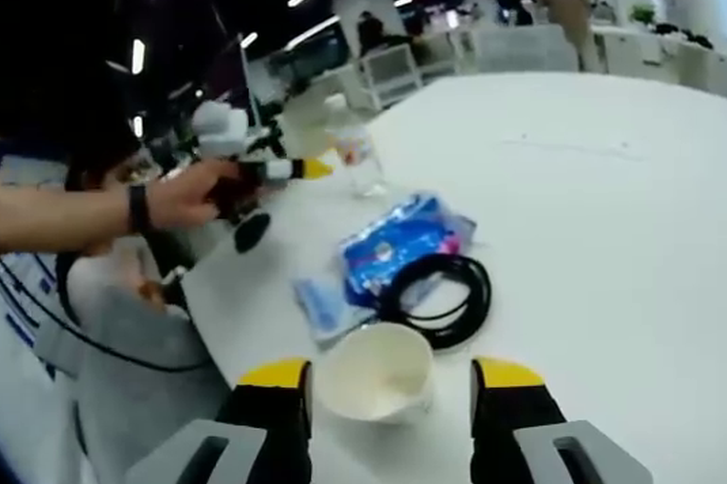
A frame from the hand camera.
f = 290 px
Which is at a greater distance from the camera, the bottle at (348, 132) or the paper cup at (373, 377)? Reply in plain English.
The bottle is further away.
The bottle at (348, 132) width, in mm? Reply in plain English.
Around 58 mm, I'd say.
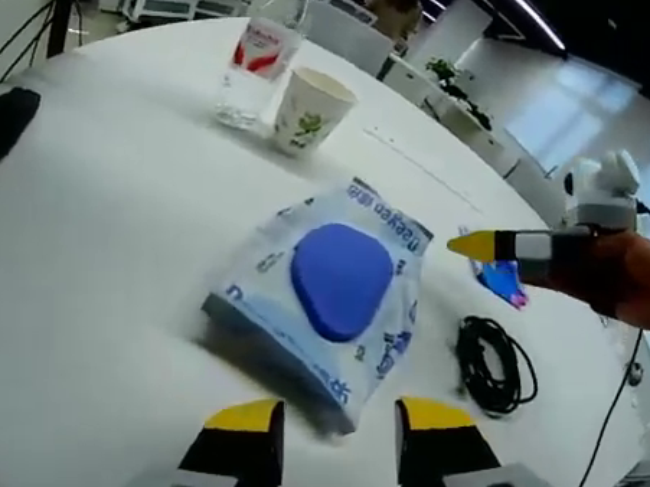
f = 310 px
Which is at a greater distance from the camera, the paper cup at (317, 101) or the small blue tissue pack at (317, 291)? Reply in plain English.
The paper cup is further away.
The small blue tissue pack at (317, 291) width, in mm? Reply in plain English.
Around 130 mm, I'd say.
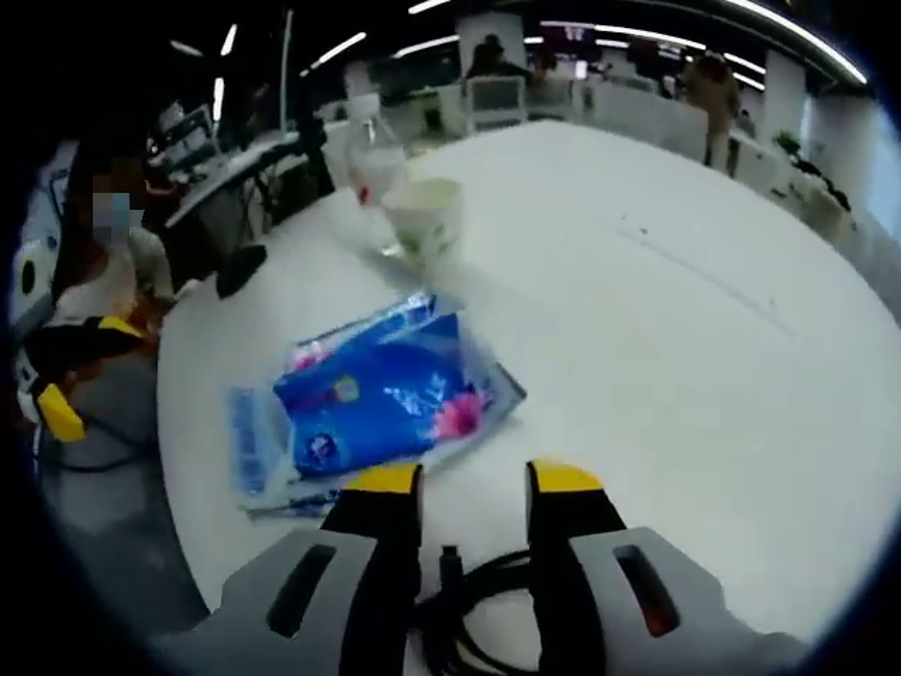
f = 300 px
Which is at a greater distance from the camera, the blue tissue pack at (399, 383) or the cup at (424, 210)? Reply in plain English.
The cup is further away.
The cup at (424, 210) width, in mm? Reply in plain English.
Around 57 mm, I'd say.
